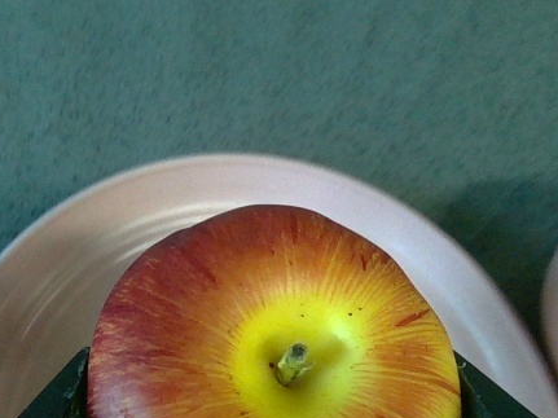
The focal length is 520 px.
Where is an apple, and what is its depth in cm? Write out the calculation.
Position in the image: (275, 405)
Edges: (88, 376), (457, 376)
Size in pixels = 457 - 88 = 369 px
Real size ≈ 6.0 cm
Distance = focal length · real size / size in pixels = 520 · 6.0 / 369 = 8.5 cm
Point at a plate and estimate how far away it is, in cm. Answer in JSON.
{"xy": [27, 316], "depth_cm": 17.2}
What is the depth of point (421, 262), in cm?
19.5
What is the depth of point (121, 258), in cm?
19.2
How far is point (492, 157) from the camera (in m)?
0.258
